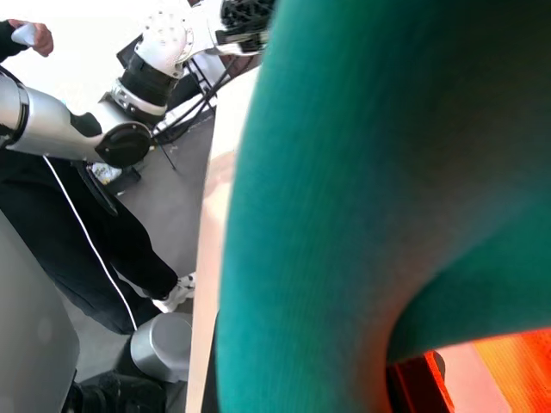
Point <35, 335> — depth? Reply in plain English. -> 236mm from the camera.
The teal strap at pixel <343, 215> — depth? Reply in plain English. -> 51mm from the camera.
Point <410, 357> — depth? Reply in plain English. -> 62mm from the camera.
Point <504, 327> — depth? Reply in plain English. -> 63mm from the camera.
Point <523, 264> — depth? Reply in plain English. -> 59mm from the camera.
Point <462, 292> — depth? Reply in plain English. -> 62mm from the camera.
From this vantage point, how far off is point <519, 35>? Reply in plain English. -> I'd say 45mm.
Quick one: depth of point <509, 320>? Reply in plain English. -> About 63mm.
